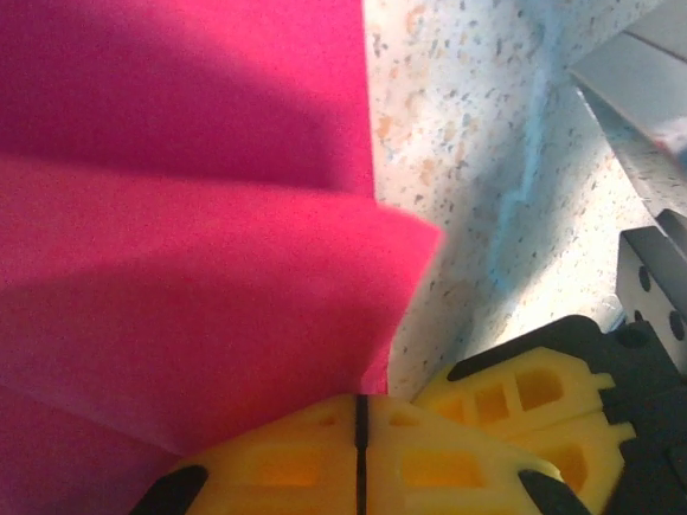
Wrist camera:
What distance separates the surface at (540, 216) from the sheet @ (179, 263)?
0.120 m
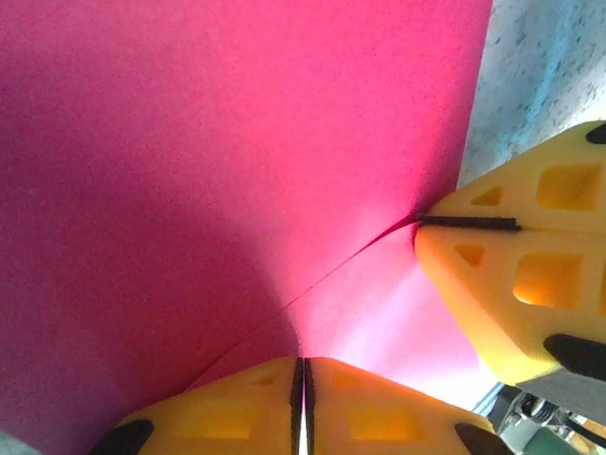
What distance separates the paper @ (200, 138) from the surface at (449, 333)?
0.133 m
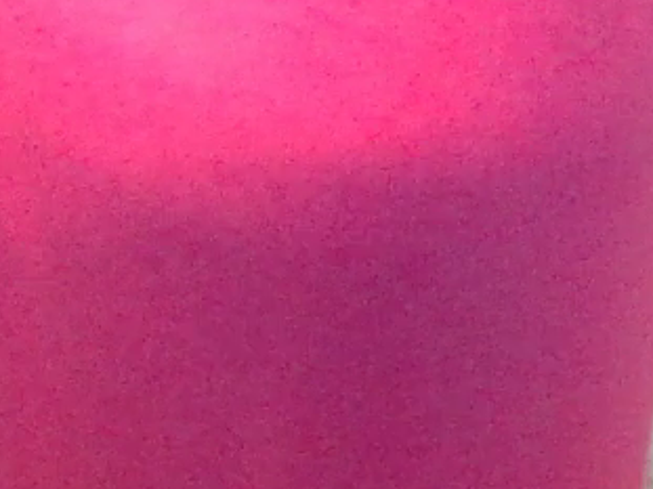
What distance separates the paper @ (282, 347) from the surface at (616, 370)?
0.035 m
